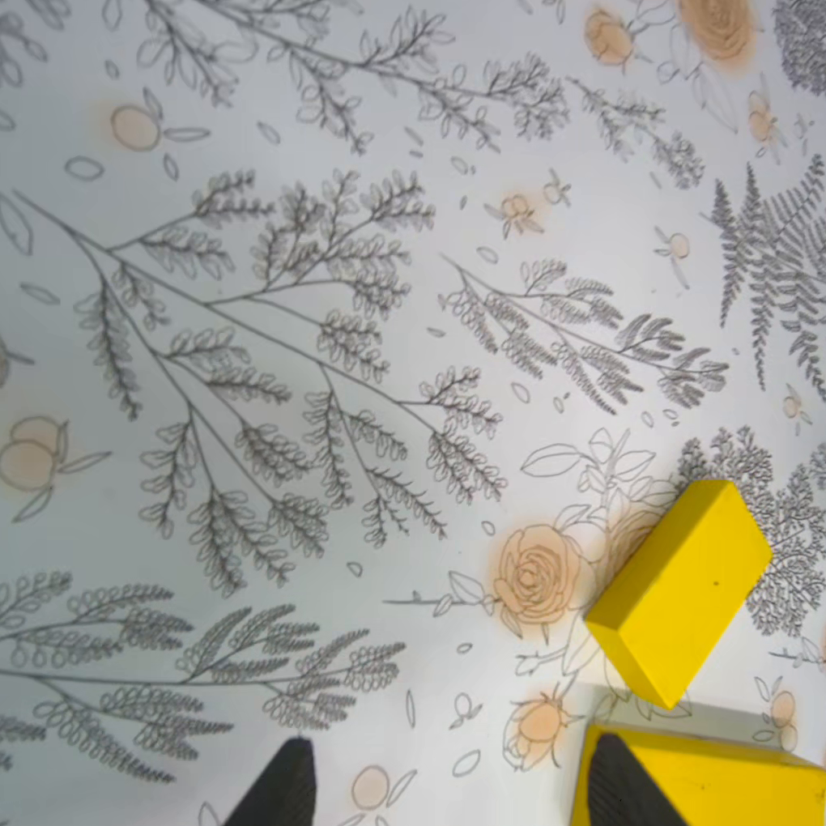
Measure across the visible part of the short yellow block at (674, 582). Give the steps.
Real span ~ 3.5 cm
Edge pixels: (633, 555), (730, 620)
Span in the image = sqrt((730 - 633)**2 + (620 - 555)**2) = 117 px
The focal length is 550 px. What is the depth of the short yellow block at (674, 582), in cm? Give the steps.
Distance from the camera = focal length * real span / span in the image = 550 * 3.5 / 117 = 16.5 cm
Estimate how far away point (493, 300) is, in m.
0.152
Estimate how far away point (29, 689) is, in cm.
10.3
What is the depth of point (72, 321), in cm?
11.0
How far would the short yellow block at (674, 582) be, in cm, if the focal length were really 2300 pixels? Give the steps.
Distance from the camera = focal length * real span / span in the image = 2300 * 3.5 / 117 = 68.8 cm
